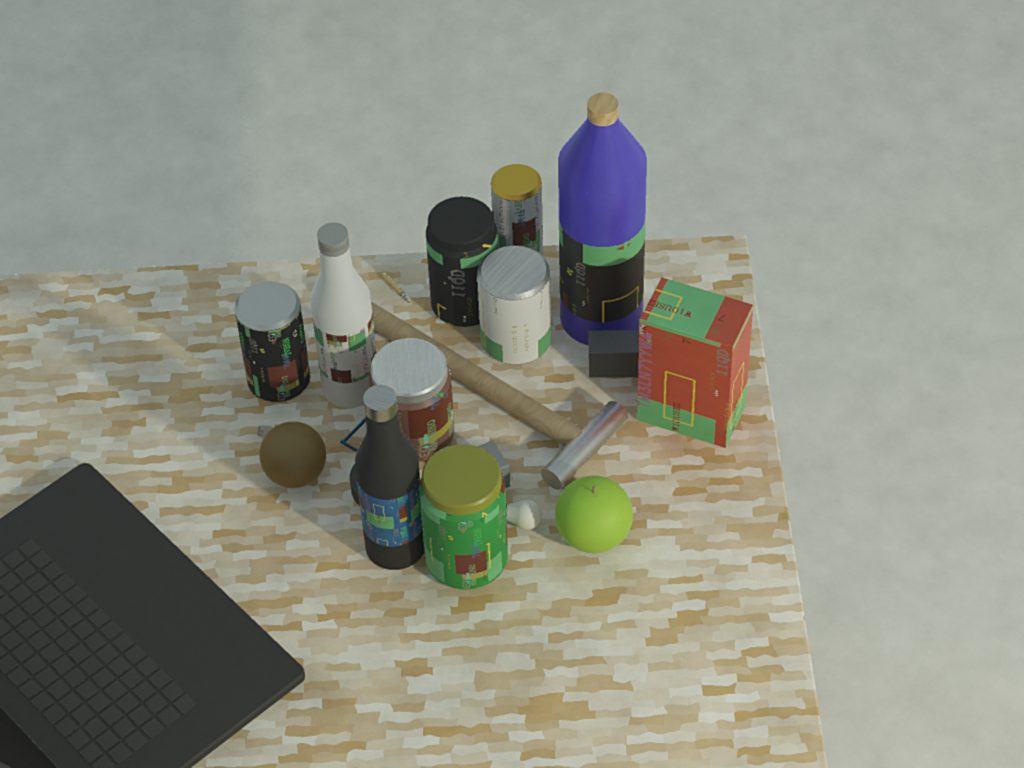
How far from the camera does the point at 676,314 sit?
235.2 cm

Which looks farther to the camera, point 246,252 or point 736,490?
point 246,252

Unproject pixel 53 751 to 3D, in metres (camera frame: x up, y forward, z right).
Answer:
(-0.338, 2.230, -0.422)

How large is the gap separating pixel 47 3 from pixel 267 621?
179.8cm

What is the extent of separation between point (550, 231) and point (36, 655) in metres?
1.39

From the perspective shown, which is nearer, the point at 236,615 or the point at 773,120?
the point at 236,615

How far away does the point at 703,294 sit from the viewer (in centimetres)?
236.8

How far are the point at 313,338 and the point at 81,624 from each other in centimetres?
41.8

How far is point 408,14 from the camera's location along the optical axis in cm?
380.5

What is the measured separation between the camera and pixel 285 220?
11.582 ft

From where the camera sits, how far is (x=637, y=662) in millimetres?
2289

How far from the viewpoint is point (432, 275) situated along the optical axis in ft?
8.25

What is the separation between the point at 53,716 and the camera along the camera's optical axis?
2.25 metres

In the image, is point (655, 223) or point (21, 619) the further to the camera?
point (655, 223)

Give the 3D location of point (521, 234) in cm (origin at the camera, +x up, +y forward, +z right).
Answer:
(15.6, 253.5, 1.0)

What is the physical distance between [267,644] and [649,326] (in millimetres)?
478

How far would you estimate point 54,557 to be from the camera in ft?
7.77
